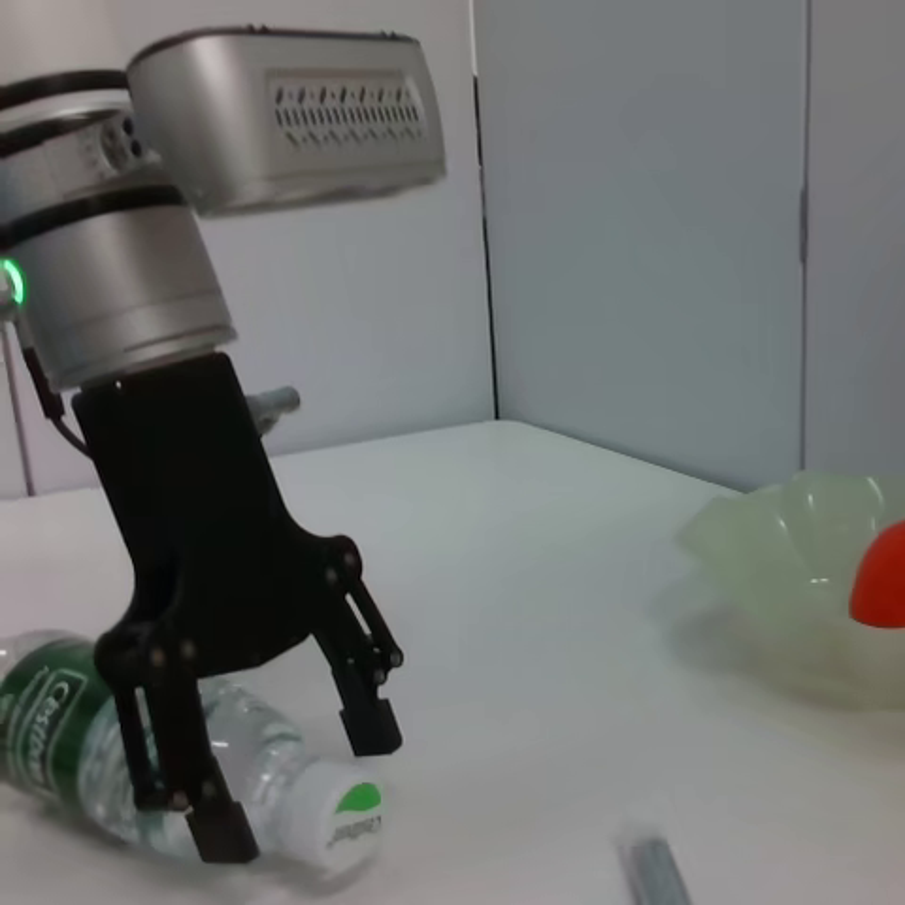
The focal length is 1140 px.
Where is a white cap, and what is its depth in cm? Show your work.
Pixel: (329, 828)
Opposite edges: (284, 806), (381, 828)
Span in the image = √((381 - 284)² + (828 - 806)²) = 99 px
True span ≈ 3.2 cm
Depth = focal length · true span / span in the image = 1140 · 3.2 / 99 = 36.8 cm
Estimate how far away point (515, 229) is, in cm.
100.0
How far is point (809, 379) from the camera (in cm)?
74.8
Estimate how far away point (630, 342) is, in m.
0.897
